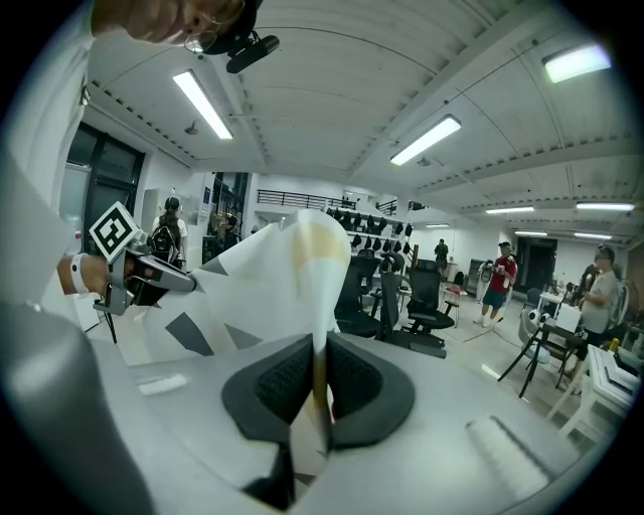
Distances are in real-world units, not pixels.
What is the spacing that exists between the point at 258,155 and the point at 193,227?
2128 millimetres

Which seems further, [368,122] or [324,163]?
[324,163]

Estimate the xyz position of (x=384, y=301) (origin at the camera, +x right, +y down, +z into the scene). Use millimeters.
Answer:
(419, 295, 958)

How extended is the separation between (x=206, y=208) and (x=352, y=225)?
4.13 meters

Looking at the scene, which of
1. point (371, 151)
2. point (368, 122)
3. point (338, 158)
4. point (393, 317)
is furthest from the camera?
point (338, 158)

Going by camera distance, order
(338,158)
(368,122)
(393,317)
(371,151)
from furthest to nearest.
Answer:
1. (338,158)
2. (371,151)
3. (368,122)
4. (393,317)

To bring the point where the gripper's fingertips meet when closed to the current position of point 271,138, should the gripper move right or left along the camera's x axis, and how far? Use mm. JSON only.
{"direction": "left", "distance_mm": 900}

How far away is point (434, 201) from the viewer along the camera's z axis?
3719 mm

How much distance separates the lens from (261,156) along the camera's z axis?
2.53 meters

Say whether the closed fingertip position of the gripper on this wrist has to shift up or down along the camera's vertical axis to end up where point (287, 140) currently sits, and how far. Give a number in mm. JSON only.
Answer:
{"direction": "up", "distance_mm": 2137}

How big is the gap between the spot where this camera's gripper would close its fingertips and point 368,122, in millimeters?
2527

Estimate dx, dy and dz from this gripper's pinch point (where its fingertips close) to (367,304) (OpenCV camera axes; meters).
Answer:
(0.541, 0.501, 1.606)

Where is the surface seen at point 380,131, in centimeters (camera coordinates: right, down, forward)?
(85.0, -184.9, 175.6)

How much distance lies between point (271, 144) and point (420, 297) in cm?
360.9

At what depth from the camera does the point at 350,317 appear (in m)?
1.58

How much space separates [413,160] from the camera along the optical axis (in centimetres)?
230.6

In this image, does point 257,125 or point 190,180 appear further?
point 190,180

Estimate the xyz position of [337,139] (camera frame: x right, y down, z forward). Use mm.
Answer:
(248, -1965, 2136)

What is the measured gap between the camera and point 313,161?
301.3 centimetres

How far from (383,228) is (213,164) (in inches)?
165.31

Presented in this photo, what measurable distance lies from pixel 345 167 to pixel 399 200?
68.22 inches

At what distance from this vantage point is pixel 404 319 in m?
2.56

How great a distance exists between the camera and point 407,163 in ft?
8.10

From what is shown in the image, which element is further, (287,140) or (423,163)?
(287,140)

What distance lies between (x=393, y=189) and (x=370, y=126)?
222.8 cm

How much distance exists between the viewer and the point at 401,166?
2.61m

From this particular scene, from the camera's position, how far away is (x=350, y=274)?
185.9cm
